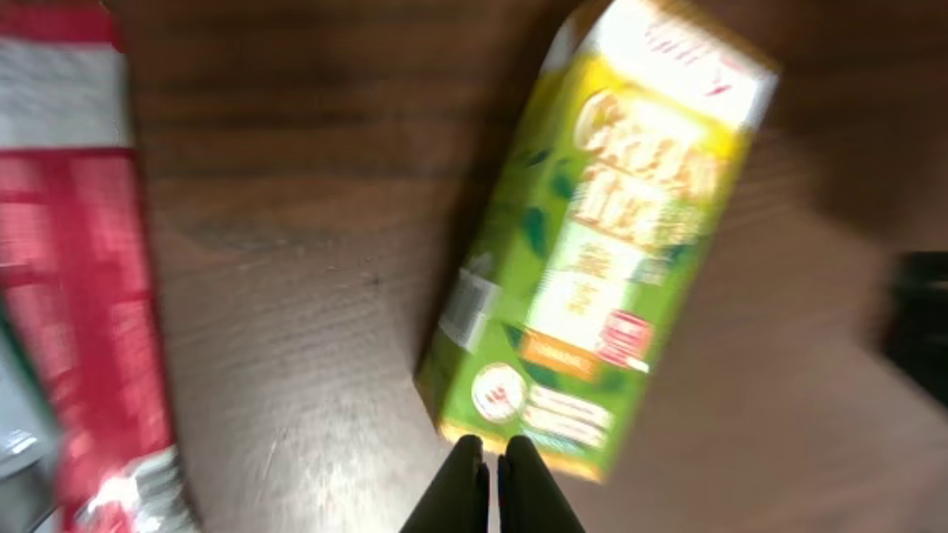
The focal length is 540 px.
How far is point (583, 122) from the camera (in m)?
0.15
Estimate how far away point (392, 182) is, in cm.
16.6
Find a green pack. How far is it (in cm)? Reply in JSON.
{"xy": [645, 107], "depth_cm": 14.9}
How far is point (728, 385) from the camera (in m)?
0.22
